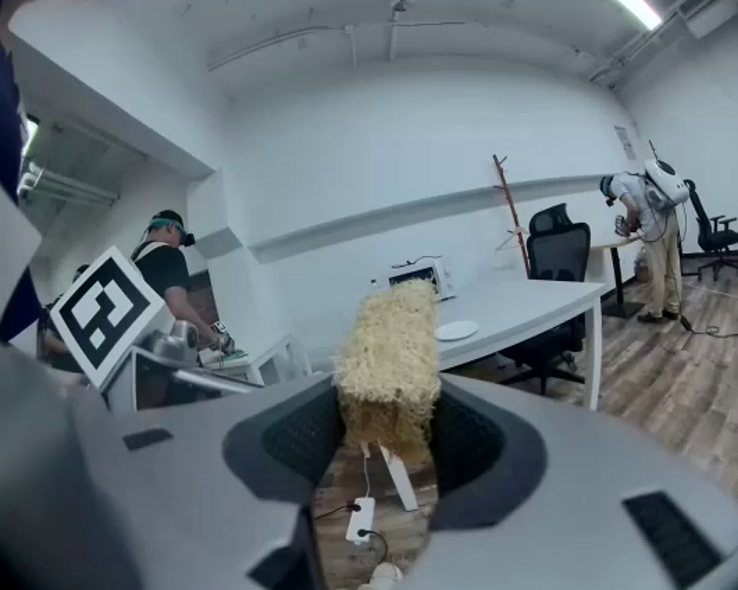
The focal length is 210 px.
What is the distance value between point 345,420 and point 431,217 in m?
1.738

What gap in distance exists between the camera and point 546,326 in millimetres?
564

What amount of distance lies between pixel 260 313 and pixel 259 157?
1324 millimetres

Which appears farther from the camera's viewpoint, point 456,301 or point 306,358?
point 306,358

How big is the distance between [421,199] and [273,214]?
3.904 ft

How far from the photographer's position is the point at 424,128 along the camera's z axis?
4.636ft

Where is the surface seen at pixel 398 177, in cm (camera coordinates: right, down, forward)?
(22.2, -91.4, 147.0)

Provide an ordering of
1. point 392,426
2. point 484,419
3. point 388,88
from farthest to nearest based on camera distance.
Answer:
1. point 388,88
2. point 392,426
3. point 484,419

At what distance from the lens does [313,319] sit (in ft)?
4.673

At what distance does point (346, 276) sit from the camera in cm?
167.1

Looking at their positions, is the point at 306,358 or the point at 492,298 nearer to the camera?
the point at 492,298

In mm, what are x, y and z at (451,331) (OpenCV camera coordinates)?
(275, 128, 679)

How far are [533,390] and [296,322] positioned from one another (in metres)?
1.666

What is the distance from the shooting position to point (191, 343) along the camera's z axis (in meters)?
0.140

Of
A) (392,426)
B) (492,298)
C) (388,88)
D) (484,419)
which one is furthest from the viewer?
(388,88)

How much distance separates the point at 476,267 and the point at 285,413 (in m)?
1.821

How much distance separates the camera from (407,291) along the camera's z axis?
119mm

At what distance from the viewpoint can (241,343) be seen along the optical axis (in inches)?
56.76

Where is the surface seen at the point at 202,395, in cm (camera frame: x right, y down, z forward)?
(-10.4, 6.5, 10.9)

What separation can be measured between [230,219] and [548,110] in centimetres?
331.8

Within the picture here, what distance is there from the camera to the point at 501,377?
4.725 feet

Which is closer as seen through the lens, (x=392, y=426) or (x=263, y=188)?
(x=392, y=426)

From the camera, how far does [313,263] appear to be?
65.95 inches
